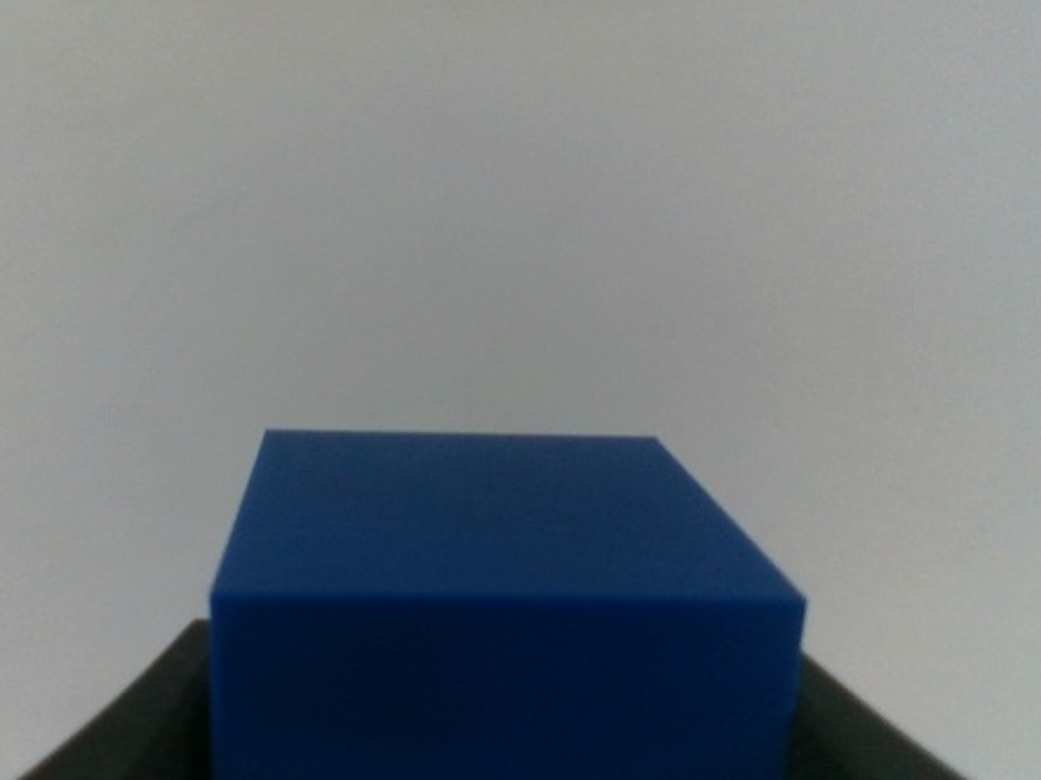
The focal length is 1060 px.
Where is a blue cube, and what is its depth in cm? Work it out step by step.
Position in the image: (504, 616)
Opposite edges: (212, 637), (800, 637)
Apparent size = 800 - 212 = 588 px
Physical size ≈ 5.8 cm
Distance = focal length * physical size / apparent size = 1060 * 5.8 / 588 = 10.5 cm
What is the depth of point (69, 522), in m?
0.27
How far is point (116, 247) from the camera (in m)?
0.26
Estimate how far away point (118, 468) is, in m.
0.27
